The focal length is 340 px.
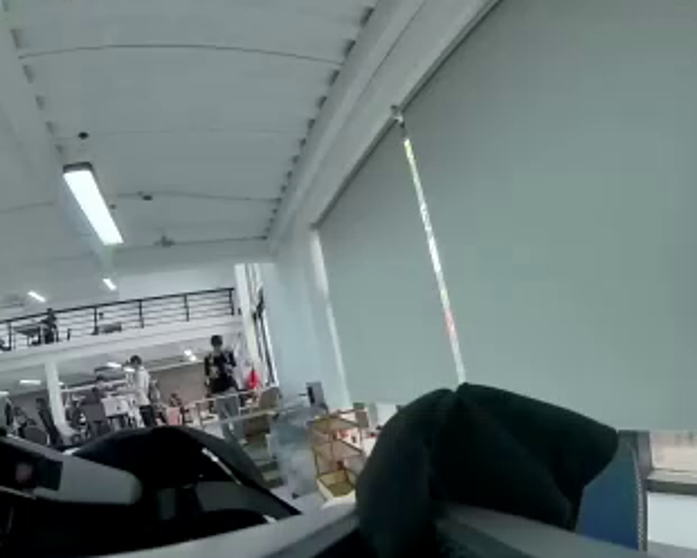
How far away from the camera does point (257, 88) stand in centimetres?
207.3

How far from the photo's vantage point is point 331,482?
2.67 metres

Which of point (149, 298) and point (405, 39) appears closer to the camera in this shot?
point (405, 39)

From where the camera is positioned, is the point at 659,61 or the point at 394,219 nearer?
the point at 659,61

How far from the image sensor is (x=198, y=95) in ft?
6.55

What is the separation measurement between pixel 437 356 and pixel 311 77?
1900 mm

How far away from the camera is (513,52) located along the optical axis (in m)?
1.23

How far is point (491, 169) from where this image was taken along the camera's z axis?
4.614ft

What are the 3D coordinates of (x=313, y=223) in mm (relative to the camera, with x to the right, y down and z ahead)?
(-348, -545, 3407)

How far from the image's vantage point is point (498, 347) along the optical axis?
55.83 inches

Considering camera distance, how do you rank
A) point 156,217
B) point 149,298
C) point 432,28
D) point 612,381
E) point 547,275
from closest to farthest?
point 612,381 → point 547,275 → point 432,28 → point 156,217 → point 149,298

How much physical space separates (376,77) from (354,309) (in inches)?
67.02

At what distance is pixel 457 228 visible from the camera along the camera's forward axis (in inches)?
64.10

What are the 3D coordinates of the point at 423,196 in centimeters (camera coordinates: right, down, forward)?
(41.0, -46.5, 186.3)

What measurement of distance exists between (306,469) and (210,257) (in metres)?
2.53

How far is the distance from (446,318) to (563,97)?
1.17 m

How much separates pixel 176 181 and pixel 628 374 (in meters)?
3.21

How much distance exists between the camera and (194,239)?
3.77 metres

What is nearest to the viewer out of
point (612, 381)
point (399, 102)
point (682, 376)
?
point (682, 376)

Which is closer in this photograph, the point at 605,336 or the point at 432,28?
the point at 605,336

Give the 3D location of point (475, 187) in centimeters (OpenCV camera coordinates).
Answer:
(57.7, -43.6, 149.9)

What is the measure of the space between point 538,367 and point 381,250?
1.36 metres

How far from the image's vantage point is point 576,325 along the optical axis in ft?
3.46
